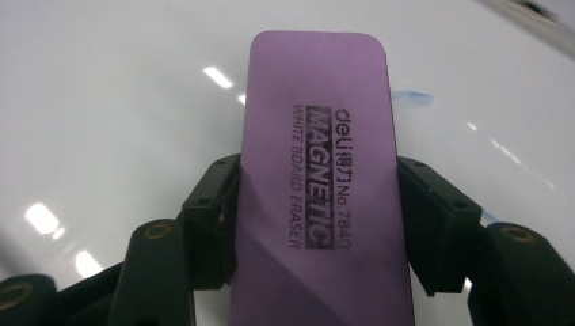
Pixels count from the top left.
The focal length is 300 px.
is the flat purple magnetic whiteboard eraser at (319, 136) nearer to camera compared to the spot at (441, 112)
yes
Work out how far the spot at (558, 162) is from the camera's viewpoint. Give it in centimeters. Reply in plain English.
The range from the camera to the spot at (558, 162) is 13.6 cm.
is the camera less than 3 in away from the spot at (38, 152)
no
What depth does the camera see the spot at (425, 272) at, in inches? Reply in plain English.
The camera sees the spot at (425, 272) at a depth of 2.9 in.
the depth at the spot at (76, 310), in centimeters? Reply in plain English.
The spot at (76, 310) is at a depth of 5.7 cm.
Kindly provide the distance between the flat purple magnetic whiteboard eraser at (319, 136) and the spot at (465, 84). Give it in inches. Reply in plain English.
The straight-line distance between the flat purple magnetic whiteboard eraser at (319, 136) and the spot at (465, 84) is 4.1 in.
